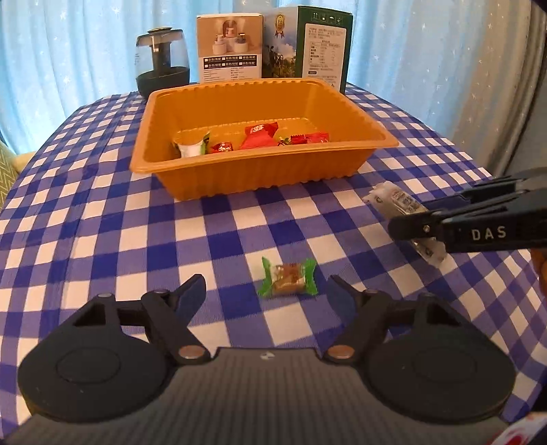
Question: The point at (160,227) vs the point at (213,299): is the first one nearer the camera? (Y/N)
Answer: N

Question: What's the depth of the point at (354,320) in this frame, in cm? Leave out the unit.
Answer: 7.4

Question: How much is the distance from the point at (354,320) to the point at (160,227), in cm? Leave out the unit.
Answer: 20.3

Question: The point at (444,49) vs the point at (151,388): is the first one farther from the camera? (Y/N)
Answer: Y

